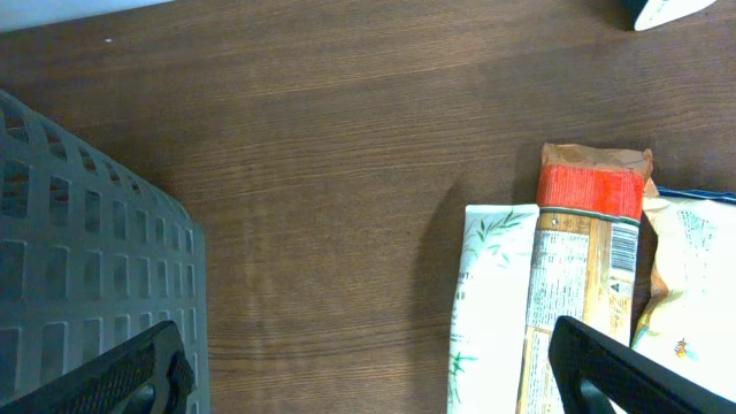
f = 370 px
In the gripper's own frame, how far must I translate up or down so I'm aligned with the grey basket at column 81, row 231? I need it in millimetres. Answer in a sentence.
Move 28 mm down.
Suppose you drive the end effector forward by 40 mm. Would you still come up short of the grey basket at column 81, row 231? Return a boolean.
True
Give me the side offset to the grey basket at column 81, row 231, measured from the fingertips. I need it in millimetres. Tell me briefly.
Something like 156 mm to the left.
